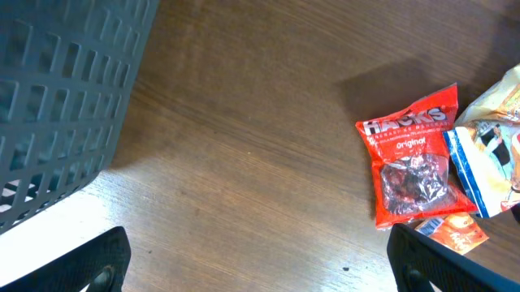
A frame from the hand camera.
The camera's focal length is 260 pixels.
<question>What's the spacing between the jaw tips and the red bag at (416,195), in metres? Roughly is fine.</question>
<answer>The distance from the fingertips to the red bag at (416,195) is 0.28 metres.</answer>
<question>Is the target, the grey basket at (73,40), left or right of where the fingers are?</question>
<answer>Relative to the gripper, the grey basket at (73,40) is on the left.</answer>
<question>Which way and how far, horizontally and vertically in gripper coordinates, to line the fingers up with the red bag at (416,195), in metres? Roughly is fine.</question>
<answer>The alignment correction needed for the red bag at (416,195) in the gripper's frame is 0.18 metres right and 0.11 metres down.</answer>
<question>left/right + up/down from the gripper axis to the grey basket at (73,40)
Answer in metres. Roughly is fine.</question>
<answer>In gripper coordinates, pointing the fingers straight at the grey basket at (73,40) calls for a shift of 0.14 metres left and 0.06 metres up.</answer>
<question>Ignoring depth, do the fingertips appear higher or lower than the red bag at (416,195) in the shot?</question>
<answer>In the shot, the fingertips appear lower than the red bag at (416,195).</answer>
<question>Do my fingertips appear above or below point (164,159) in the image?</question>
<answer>In the image, the fingertips are below point (164,159).</answer>
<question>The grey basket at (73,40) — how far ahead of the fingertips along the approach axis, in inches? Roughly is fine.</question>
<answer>For the fingertips to be even with the grey basket at (73,40), the arm must advance 6 inches.</answer>
